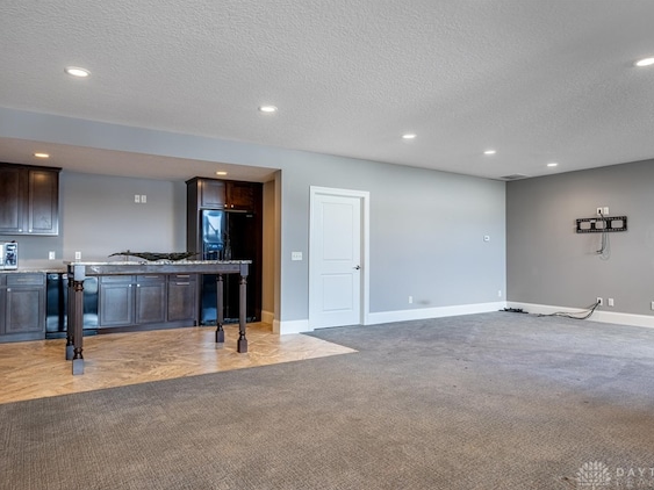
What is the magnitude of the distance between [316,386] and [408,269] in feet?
13.3

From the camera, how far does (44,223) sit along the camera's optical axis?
595cm

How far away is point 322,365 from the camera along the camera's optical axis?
174 inches

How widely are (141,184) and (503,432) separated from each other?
20.4 ft

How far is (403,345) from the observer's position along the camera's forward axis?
5.35m

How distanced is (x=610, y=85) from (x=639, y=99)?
0.59 metres

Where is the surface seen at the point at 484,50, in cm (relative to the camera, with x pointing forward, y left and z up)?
(313, -113, 139)

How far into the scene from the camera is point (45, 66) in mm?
3458

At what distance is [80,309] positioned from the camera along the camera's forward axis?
4.10 m

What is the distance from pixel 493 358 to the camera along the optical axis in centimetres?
471

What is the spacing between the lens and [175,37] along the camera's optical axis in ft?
9.80

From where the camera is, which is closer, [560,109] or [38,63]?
[38,63]

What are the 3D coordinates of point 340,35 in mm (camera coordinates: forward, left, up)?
(2942, -94, 1400)

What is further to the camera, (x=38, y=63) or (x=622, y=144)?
(x=622, y=144)

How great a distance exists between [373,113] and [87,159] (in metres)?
3.62

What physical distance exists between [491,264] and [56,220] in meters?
7.39

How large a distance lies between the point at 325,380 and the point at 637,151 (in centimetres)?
563

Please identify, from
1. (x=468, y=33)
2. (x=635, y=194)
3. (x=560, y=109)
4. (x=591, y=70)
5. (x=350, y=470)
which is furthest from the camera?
(x=635, y=194)

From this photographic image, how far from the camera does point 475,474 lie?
7.27 feet

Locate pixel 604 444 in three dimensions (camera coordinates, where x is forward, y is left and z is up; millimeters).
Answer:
(2568, -1630, -1169)

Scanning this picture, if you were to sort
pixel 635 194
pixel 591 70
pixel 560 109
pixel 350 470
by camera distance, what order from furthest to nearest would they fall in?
pixel 635 194 → pixel 560 109 → pixel 591 70 → pixel 350 470

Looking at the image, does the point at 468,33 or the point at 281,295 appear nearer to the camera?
the point at 468,33

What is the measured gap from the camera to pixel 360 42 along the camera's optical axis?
3036 mm
